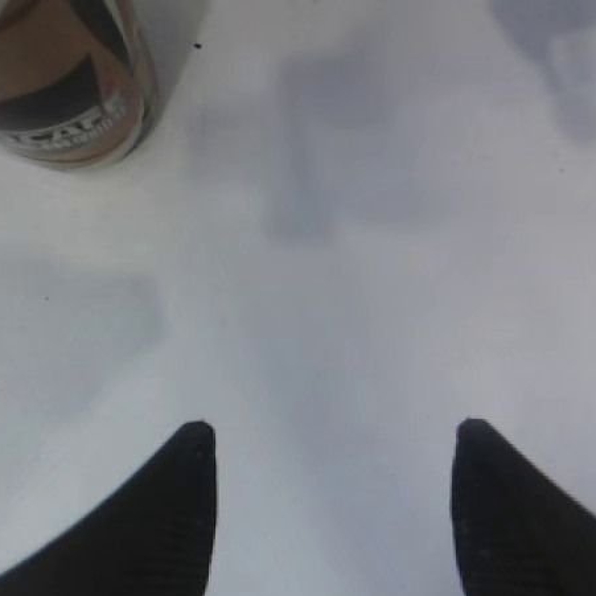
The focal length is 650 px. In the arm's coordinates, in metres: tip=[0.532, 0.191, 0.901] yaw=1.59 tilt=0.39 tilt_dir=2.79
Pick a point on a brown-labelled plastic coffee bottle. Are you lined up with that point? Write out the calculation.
Brown-labelled plastic coffee bottle: pixel (35, 79)
Going straight down, the gripper lands at: (283, 378)
Error right in the image ≈ -0.063 m
Error up in the image ≈ 0.078 m
Image right, in the arm's axes = (cos(yaw), sin(yaw)) = (cos(1.59), sin(1.59)) = (-0.019, 1.000)
Image up, in the arm's axes = (-sin(yaw), cos(yaw)) = (-1.000, -0.019)
Move = error right · image right + error up · image up = -0.063 · (-0.019, 1.000) + 0.078 · (-1.000, -0.019) = (-0.077, -0.064) m
New position = tip + move = (0.532, 0.191) + (-0.077, -0.064) = (0.455, 0.127) m
Length of the move = √((-0.077)² + (-0.064)²) = 0.100 m
Lined up (within 0.02 m)? 0.100 ≥ 0.02, so no
